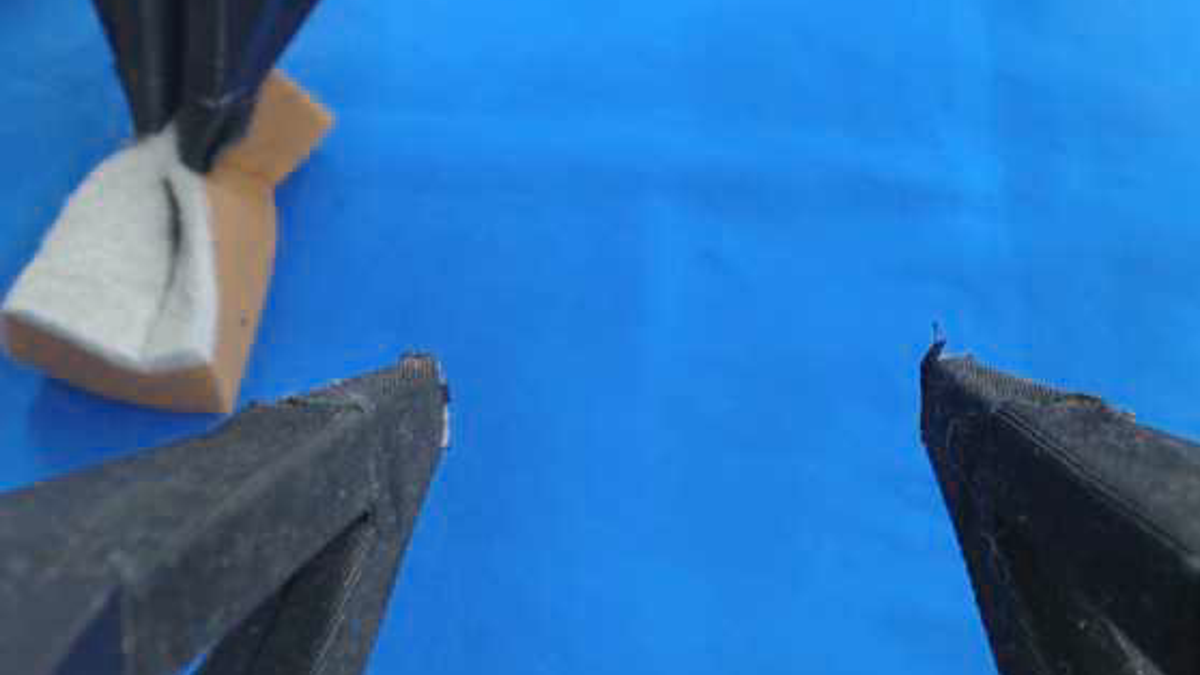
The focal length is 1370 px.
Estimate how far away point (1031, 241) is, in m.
0.383
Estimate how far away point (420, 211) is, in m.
0.383
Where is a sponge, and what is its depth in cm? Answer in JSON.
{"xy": [136, 306], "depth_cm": 32.2}
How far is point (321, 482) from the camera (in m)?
0.127
